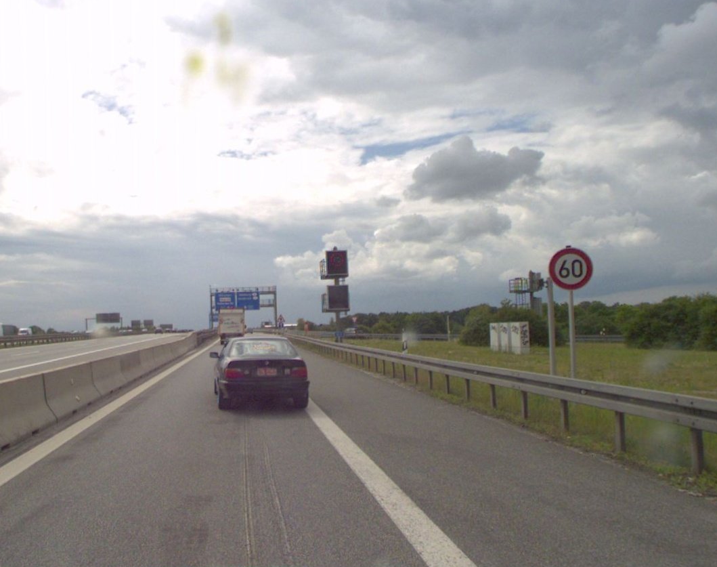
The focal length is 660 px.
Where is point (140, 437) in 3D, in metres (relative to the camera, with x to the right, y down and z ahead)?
(-3.05, 2.10, 8.66)

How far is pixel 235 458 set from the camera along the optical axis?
24.0 ft

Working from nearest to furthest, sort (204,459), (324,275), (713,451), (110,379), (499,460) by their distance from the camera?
(204,459)
(499,460)
(713,451)
(110,379)
(324,275)

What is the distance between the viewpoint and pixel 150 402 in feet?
41.8

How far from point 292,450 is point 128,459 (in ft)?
6.51

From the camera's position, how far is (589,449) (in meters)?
8.63

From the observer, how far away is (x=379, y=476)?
6.66 metres

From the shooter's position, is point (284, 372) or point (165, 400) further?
point (165, 400)

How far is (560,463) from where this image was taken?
7.66 metres

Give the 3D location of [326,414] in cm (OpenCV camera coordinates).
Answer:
(-62, 221, 1135)

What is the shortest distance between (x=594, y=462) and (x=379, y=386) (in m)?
9.41

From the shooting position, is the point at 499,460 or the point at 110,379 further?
the point at 110,379

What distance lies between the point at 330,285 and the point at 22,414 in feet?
117

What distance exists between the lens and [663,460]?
317 inches

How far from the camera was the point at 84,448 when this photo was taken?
7.63m

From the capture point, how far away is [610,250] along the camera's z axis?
12.5 metres

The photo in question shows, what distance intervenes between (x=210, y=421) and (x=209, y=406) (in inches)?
78.9

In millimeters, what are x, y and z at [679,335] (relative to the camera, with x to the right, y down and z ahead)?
(18177, 3147, 44309)

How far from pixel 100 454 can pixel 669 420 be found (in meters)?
6.14

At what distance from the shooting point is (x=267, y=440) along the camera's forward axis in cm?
857

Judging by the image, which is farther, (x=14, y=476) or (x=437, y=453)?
(x=437, y=453)

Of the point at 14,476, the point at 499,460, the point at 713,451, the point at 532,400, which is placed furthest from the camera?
the point at 532,400

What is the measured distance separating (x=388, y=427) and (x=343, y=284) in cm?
3418
